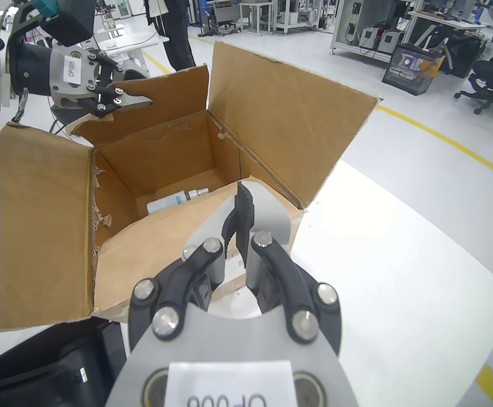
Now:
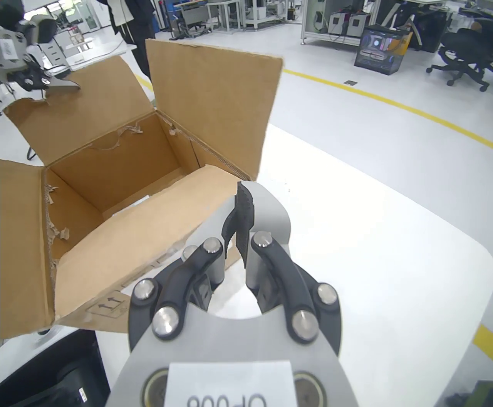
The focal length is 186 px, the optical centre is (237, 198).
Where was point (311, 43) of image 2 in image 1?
[339, 54]
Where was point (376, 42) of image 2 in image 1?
[406, 61]
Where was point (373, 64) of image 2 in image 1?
[401, 82]
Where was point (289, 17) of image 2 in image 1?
[320, 26]
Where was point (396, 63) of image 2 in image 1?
[424, 85]
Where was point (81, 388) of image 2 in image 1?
[82, 368]
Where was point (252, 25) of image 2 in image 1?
[282, 29]
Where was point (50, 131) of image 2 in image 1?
hidden
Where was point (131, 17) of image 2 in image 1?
[166, 10]
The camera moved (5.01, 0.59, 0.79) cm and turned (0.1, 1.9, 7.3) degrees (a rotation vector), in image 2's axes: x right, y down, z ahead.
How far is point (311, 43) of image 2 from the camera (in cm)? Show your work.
Same point in image 1: (339, 54)
Lens distortion: too large to triangulate
Depth by eye ≈ 276.0 cm
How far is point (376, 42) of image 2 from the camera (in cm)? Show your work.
Same point in image 1: (406, 61)
Lens distortion: too large to triangulate
Depth by eye ≈ 182.9 cm
